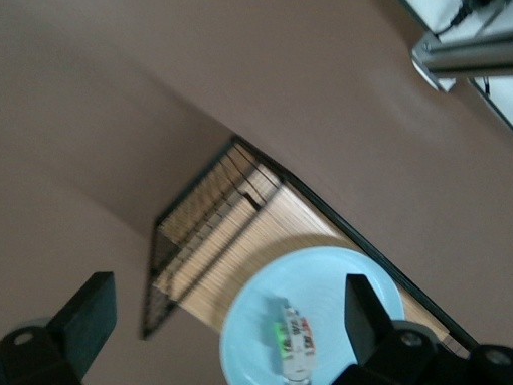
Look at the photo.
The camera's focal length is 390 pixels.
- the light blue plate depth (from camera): 377 mm
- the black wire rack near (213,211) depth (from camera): 358 mm
